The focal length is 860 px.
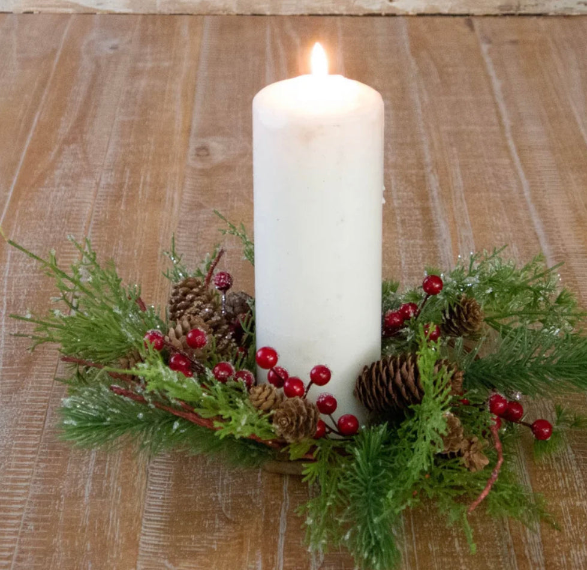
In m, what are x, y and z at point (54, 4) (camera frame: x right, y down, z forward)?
(-0.40, -0.47, 1.44)

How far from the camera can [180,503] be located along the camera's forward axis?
541 millimetres

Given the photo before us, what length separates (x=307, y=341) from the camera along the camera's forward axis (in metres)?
0.53

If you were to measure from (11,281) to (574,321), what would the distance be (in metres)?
0.50

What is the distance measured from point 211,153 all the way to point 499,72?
0.46 meters

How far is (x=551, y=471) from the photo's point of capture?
56 centimetres

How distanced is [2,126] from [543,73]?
2.46 ft

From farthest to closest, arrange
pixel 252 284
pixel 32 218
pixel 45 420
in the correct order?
pixel 32 218
pixel 252 284
pixel 45 420

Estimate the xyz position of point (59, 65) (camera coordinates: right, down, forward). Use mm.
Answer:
(-345, -323, 1261)

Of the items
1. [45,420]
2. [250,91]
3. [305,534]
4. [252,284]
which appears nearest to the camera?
[305,534]

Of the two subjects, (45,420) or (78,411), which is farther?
(45,420)

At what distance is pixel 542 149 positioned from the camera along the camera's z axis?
1050 mm

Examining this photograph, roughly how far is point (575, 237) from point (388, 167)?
238mm

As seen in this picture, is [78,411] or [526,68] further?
[526,68]

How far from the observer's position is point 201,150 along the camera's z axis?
1.05 meters

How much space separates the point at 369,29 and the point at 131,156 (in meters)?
0.52

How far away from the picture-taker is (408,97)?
117 cm

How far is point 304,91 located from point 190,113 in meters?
0.67

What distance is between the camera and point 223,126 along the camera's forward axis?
1.10m

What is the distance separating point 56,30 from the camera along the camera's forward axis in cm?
136

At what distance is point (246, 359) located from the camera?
0.58 metres

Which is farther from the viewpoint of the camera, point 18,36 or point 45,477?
point 18,36

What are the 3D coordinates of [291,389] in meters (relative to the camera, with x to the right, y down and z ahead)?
(0.00, 0.06, 0.50)
